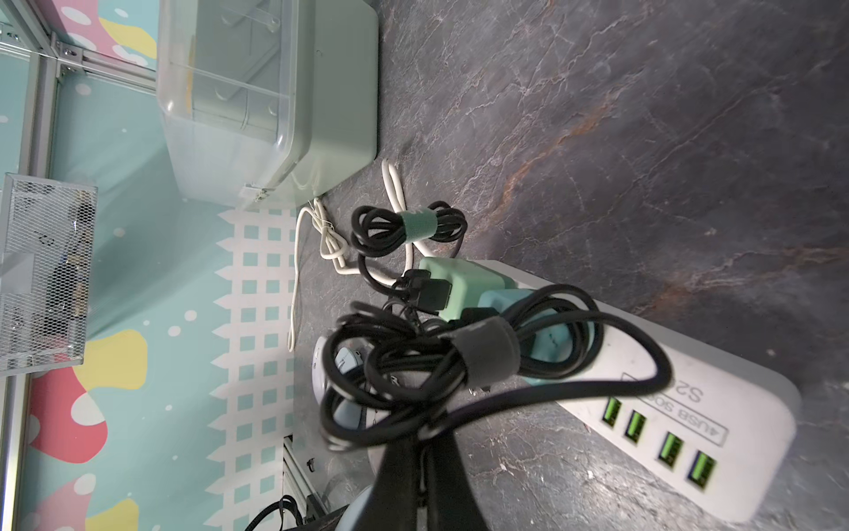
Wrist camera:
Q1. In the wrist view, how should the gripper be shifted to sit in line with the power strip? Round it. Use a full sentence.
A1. To center the power strip on the tool axis, the gripper moves 4in to the right and 1in down.

